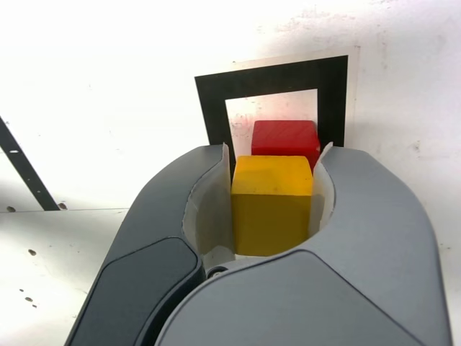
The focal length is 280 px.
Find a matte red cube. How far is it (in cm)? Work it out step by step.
Location: (276, 137)
Edges: (253, 135), (319, 146)
Size in pixels = sqrt((319 - 253)**2 + (146 - 135)**2) = 67 px
Physical size ~ 4.1 cm
Depth = focal length * physical size / size in pixels = 280 * 4.1 / 67 = 17.1 cm
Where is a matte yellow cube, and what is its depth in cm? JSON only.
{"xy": [271, 194], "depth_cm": 12.3}
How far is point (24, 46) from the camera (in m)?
0.195
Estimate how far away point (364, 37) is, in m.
0.163
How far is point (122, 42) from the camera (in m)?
0.184
